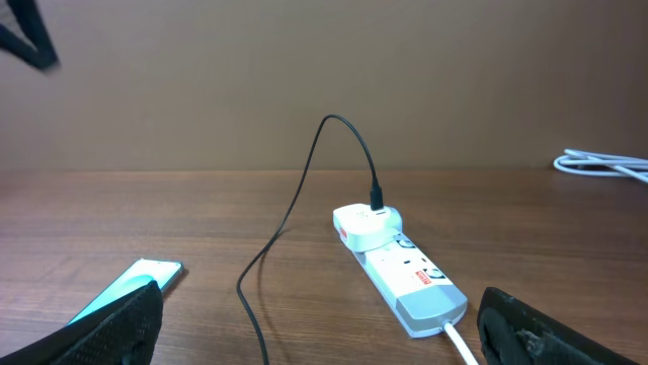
Q1. gripper to the phone: go left or go right?
A1. Left

Q2. Suppose you drive the end effector forward by 9.8 cm. Would you still come up short of the phone? (yes/no)
A2. Yes

